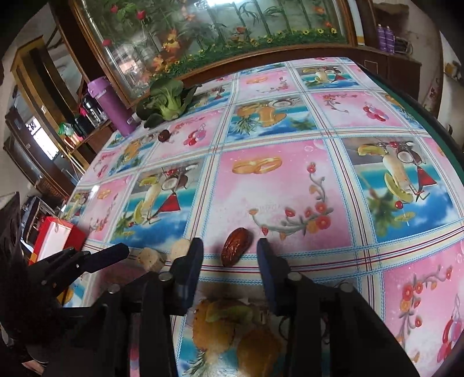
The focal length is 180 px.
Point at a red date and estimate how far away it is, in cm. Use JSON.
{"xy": [234, 246], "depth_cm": 12.6}
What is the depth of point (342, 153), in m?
0.157
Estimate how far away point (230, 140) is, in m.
0.233
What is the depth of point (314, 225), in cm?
12.6
